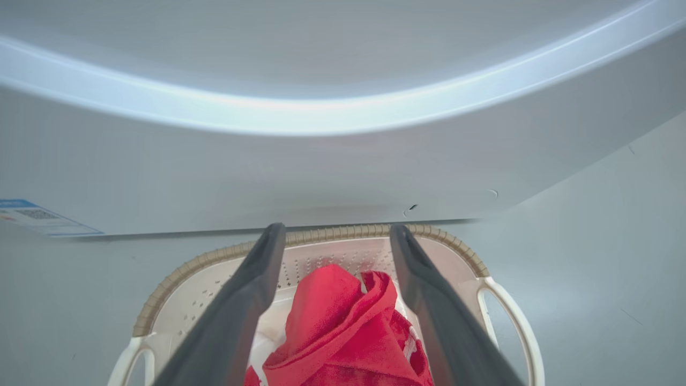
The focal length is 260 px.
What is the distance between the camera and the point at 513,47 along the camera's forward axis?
126 millimetres

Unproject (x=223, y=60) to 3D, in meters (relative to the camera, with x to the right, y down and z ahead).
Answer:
(-0.059, -0.063, 0.129)

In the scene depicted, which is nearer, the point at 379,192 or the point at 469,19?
the point at 469,19

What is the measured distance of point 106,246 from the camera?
310 mm

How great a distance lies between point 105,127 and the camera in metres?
0.140

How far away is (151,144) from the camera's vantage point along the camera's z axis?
0.158 metres

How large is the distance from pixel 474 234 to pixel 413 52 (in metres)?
0.340

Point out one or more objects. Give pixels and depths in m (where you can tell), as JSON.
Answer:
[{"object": "blue sticker", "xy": [37, 217]}, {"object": "clothes", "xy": [332, 322], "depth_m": 0.204}, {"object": "white handle", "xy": [514, 314]}]

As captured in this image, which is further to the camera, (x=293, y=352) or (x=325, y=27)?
(x=293, y=352)

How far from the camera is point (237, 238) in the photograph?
1.100 ft

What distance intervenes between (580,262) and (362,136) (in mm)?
469

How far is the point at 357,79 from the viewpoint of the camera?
0.468ft

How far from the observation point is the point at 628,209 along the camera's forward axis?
0.475 m

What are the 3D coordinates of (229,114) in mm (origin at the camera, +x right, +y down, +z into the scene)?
(-63, -41, 147)

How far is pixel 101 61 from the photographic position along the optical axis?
0.121 m

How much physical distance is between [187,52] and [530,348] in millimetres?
261

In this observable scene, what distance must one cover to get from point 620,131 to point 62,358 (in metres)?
0.552

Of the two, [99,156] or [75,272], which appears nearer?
[99,156]
